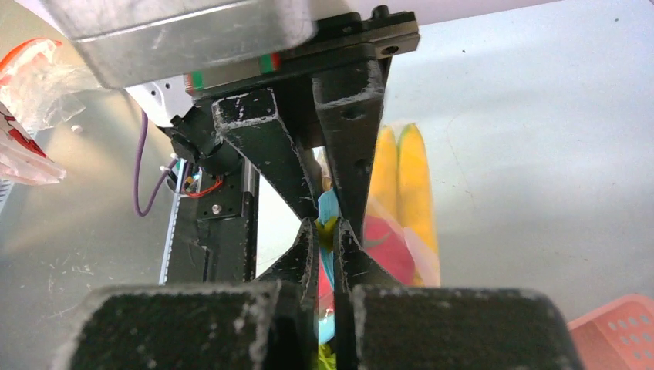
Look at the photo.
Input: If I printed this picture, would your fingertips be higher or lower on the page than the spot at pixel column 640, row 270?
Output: The fingertips are higher in the picture.
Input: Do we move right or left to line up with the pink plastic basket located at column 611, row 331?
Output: Right, judging by the image.
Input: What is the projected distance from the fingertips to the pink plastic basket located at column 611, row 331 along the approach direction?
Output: Still 20 millimeters.
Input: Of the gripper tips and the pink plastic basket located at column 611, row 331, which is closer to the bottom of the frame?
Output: The pink plastic basket located at column 611, row 331 is nearer the bottom of the frame than the gripper tips.
